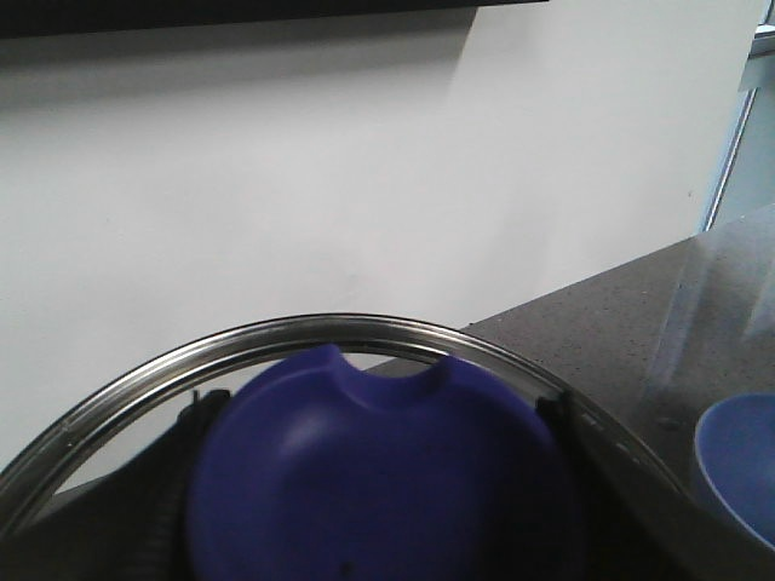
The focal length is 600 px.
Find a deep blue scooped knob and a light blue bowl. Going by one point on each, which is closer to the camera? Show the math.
Deep blue scooped knob: pixel (337, 472), depth ≈ 9.4 cm
Light blue bowl: pixel (735, 430), depth ≈ 41.3 cm
Compare the depths: 9.4 < 41.3
Answer: deep blue scooped knob
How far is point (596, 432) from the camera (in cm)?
9.2
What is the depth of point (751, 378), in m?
0.539
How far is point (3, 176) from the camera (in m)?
0.305
